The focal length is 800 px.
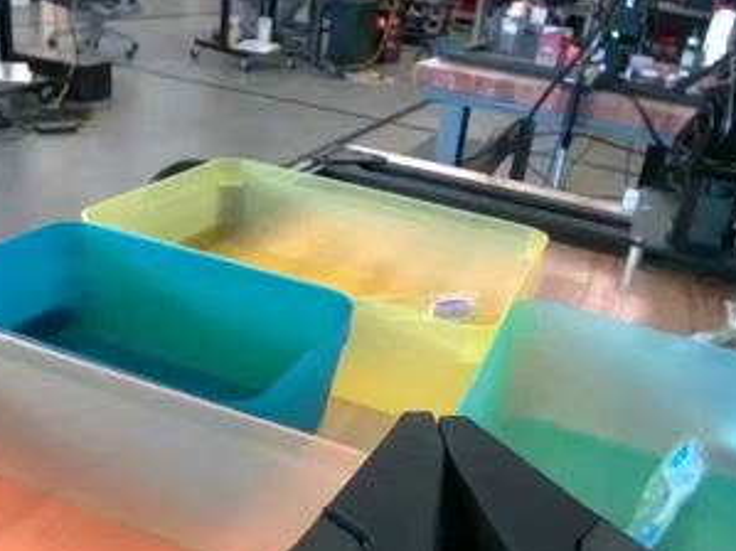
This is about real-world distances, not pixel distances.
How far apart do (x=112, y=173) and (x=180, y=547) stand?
378.7cm

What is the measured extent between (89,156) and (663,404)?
4.080 meters

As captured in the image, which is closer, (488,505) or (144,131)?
(488,505)

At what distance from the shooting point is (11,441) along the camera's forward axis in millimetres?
352

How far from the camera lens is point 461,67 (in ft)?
5.758

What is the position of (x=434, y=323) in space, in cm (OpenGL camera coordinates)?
(3.4, -2.5, -41.5)

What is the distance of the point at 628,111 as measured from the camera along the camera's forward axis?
5.197 ft

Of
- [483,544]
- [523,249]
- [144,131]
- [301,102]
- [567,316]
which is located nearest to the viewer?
[483,544]

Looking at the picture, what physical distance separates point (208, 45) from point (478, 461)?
587.2 centimetres

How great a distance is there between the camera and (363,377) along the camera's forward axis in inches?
17.56

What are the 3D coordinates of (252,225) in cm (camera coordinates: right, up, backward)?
(-9.6, 4.1, -66.6)

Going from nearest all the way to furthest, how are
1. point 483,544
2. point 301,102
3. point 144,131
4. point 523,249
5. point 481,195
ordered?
point 483,544 → point 523,249 → point 481,195 → point 144,131 → point 301,102

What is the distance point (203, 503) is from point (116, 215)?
247 millimetres

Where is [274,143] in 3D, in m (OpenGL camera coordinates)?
(-0.537, 0.748, -4.627)

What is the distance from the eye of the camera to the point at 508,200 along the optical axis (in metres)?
0.871

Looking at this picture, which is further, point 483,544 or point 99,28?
point 99,28

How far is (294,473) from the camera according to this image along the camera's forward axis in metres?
0.304

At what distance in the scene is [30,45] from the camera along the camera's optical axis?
5048 millimetres

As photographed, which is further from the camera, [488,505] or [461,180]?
[461,180]

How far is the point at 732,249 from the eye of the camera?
73.3 centimetres

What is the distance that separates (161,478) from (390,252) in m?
0.350

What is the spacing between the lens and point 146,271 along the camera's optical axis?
1.517 feet

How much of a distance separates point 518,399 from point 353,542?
372mm
